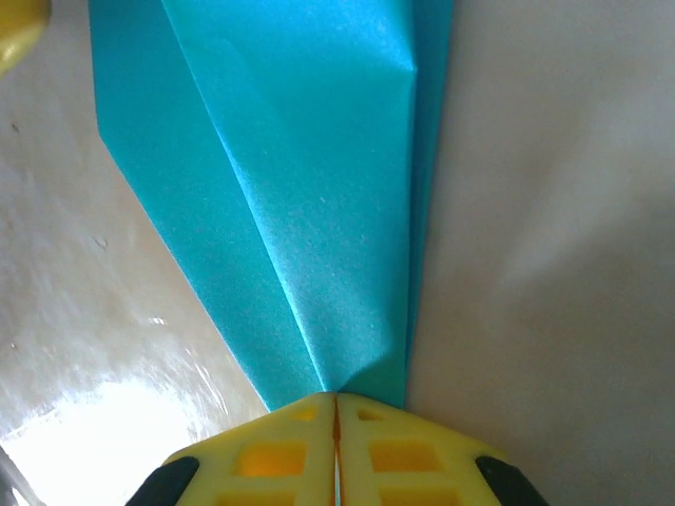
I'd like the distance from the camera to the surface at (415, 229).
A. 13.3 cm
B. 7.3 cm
B
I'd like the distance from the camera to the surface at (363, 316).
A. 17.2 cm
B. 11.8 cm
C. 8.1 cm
C
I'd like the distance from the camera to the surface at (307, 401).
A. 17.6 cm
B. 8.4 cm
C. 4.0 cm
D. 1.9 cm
B
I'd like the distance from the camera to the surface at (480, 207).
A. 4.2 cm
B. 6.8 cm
B
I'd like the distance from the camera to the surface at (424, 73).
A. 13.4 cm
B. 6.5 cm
B
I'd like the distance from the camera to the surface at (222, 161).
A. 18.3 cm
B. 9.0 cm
B
